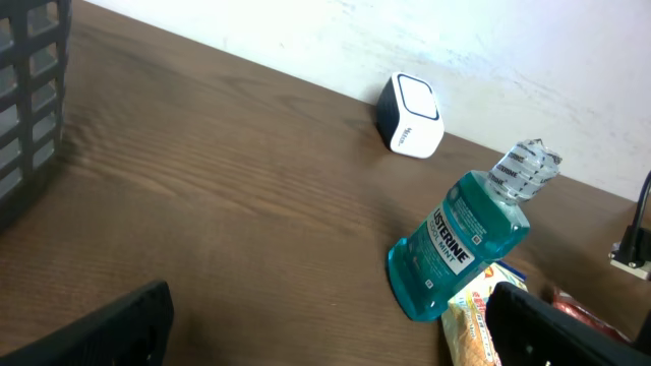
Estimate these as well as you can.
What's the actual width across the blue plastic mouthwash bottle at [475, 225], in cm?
About 6.2 cm
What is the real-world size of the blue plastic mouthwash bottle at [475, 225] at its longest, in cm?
About 17.7 cm
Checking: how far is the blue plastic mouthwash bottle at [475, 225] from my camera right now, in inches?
About 9.5 in
